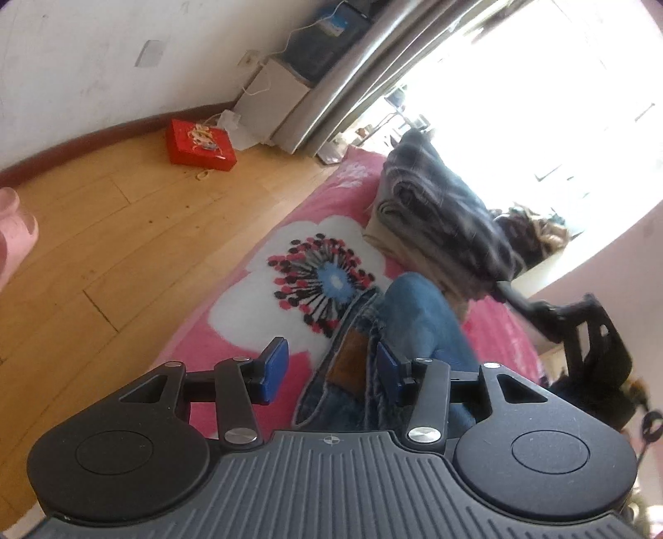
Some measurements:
* **shallower of point (517, 279) and the pink flowered bedspread at (265, 314):** The pink flowered bedspread at (265, 314).
* **camera range to point (538, 182):** 2.1 metres.
* **line length point (517, 279) to the pink flowered bedspread at (265, 314):** 2.1 metres.
